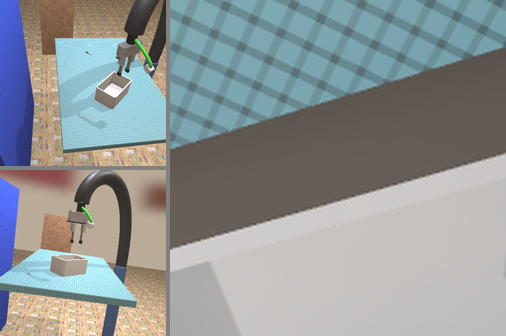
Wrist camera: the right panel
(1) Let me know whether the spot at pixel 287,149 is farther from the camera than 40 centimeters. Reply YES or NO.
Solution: NO
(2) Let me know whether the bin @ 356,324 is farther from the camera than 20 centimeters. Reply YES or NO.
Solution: YES
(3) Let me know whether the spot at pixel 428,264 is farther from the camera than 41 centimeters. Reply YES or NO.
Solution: NO
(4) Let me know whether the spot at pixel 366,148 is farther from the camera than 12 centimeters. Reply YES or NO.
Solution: YES
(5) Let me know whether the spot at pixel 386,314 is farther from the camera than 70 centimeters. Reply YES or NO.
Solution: NO
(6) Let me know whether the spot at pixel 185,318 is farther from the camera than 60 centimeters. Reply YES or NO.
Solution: NO
